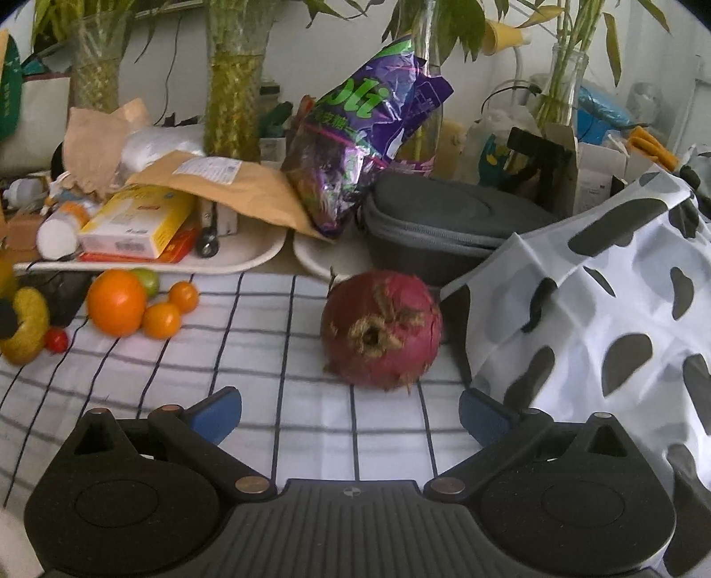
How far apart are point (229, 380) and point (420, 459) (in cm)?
13.2

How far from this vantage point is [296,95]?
0.731 meters

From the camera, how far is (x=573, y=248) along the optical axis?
0.637 ft

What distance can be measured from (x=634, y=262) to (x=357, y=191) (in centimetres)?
25.6

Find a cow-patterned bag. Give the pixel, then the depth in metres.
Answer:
(600, 320), 0.170 metres

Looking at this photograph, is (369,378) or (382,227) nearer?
(369,378)

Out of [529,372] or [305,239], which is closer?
[529,372]

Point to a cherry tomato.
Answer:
[57,340]

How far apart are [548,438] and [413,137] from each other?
15.03 inches

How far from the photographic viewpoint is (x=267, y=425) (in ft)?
0.615

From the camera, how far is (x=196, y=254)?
0.301 metres

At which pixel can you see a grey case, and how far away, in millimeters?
(440, 222), 249 millimeters

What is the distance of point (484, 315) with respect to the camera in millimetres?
224

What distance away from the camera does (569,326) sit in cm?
17.6

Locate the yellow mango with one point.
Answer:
[27, 327]

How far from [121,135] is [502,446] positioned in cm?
48.7

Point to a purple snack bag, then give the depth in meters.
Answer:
[360,147], 0.288 meters

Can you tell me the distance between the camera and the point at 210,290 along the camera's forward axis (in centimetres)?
26.8

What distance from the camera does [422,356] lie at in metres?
0.186

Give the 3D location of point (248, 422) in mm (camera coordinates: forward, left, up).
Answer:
(187, 63, -68)

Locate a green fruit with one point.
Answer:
(147, 280)

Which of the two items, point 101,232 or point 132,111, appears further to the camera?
point 132,111

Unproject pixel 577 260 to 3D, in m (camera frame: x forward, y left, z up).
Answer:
(0.187, -0.153, 0.033)
